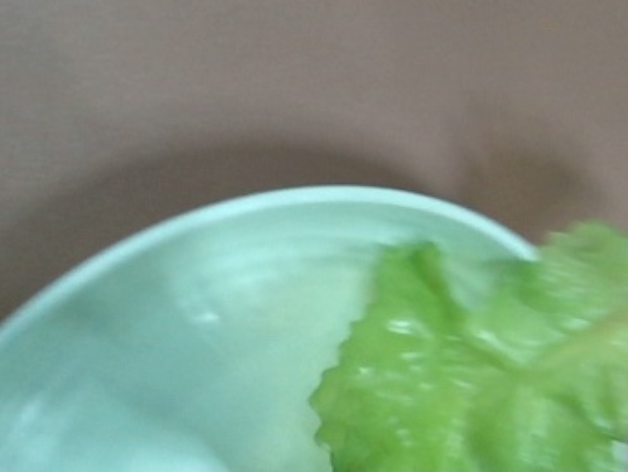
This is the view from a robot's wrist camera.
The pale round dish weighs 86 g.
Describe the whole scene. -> A pale blue-green round dish sits on a plain brownish surface, with only part of it in view. A bright green leaf with frilly edges lies over its right side and extends past the rim. The picture is somewhat blurry.
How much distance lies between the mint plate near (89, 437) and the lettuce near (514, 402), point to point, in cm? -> Roughly 9.3 centimeters.
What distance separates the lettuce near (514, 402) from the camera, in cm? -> Roughly 15.6 centimeters.
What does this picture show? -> It shows a green, lettuce-like leaf lying over the edge of a pale mint-coloured dish on a brownish surface.
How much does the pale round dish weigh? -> The pale round dish weighs 86 g.
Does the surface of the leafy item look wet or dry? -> Wet
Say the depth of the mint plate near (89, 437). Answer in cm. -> Roughly 15.4 centimeters.
